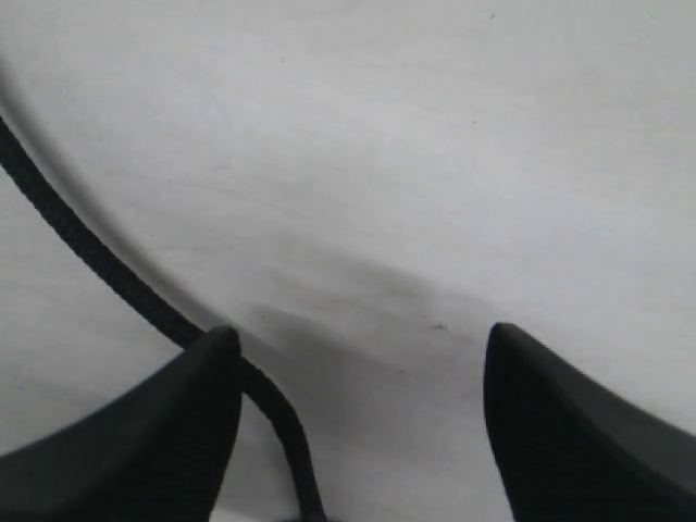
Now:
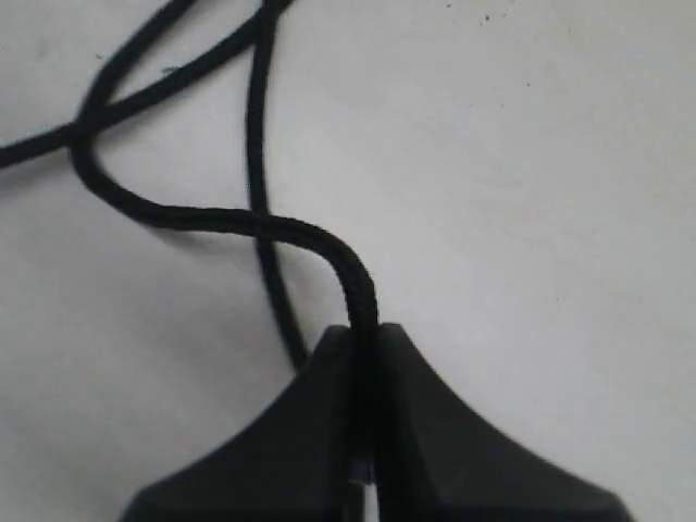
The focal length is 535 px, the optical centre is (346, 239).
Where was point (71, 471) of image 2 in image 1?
out of view
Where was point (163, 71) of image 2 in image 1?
out of view
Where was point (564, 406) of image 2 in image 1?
[522, 252]
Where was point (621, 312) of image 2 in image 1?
[561, 109]
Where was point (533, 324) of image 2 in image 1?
[450, 170]
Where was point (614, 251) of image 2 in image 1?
[528, 33]
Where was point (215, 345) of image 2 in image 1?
[74, 343]
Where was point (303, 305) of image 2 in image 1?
[157, 258]
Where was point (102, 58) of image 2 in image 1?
out of view
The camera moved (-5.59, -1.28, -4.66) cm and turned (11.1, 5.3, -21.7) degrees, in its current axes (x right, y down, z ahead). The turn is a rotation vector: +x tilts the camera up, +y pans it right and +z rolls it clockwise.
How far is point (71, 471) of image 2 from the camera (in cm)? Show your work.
Match in image 1: out of view, so can't triangulate
Estimated depth ≈ 17.5 cm
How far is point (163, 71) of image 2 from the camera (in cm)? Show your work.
Match in image 1: out of view, so can't triangulate
Estimated depth ≈ 19.4 cm
